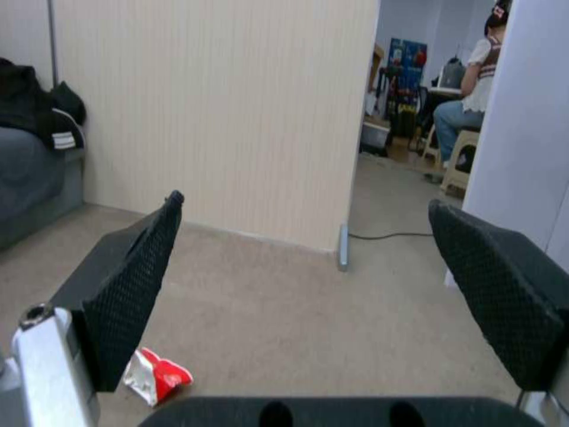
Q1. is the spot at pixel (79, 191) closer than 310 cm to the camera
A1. Yep

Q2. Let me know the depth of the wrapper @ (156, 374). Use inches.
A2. ~23.8 in

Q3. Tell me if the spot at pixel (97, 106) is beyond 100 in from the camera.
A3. Nope

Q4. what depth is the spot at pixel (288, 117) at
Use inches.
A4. ~48.0 in

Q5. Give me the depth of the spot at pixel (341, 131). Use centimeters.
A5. ~122.3 cm

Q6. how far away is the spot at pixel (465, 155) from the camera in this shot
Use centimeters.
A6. ~263.7 cm

